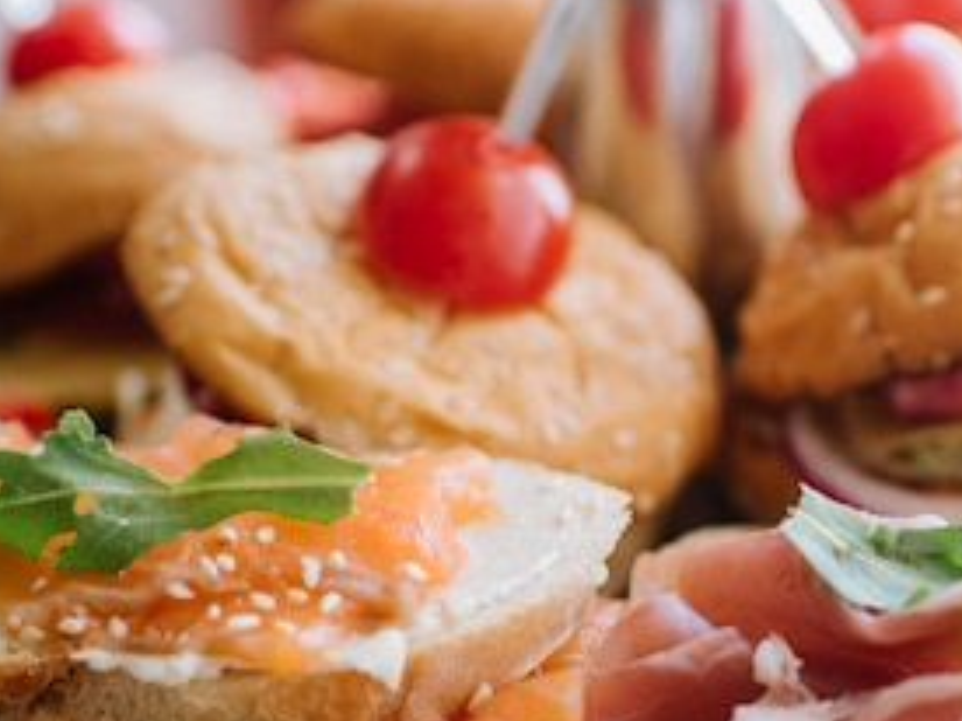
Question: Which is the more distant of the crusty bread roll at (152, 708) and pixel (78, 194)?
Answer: pixel (78, 194)

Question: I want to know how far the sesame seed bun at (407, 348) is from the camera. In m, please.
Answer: 0.405

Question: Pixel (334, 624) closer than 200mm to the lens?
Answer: No

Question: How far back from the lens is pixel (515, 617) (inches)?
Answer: 13.8

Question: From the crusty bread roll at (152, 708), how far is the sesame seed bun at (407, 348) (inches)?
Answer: 3.1

